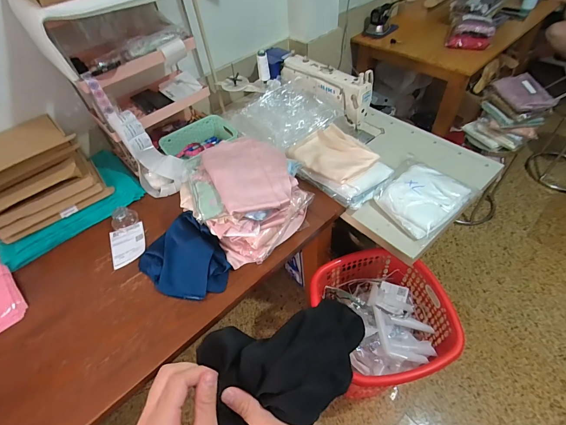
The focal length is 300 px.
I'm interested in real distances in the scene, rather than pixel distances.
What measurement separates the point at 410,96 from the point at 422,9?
0.54 meters

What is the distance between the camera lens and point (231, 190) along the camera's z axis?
77.8 centimetres

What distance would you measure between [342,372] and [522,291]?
5.602 ft

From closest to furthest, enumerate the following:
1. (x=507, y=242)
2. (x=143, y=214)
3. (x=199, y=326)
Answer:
(x=199, y=326) → (x=143, y=214) → (x=507, y=242)

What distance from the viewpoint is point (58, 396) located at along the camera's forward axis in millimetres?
692

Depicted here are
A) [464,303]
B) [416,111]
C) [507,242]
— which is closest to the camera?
[464,303]

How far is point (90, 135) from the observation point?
1.18 meters

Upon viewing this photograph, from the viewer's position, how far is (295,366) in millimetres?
325

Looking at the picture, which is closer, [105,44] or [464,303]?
[105,44]

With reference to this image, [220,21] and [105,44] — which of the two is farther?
[220,21]

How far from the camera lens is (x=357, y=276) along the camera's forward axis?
122.7 cm

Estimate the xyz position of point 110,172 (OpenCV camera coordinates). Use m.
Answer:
(-0.634, -0.146, 1.133)

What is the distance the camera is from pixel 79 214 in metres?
1.02

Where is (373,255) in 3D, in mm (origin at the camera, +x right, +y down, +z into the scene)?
(345, 165, 1162)

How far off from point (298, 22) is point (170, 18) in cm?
77.3

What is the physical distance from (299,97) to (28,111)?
3.097ft

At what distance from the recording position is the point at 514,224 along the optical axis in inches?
71.04

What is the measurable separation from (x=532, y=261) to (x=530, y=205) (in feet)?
1.43

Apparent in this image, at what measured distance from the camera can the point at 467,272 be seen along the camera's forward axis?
1649 mm

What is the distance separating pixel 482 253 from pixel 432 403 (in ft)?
2.90

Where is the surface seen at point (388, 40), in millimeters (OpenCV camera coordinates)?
(641, -1042, 1839)

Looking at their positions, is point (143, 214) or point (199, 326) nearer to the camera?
point (199, 326)

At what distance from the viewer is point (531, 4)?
193.4cm
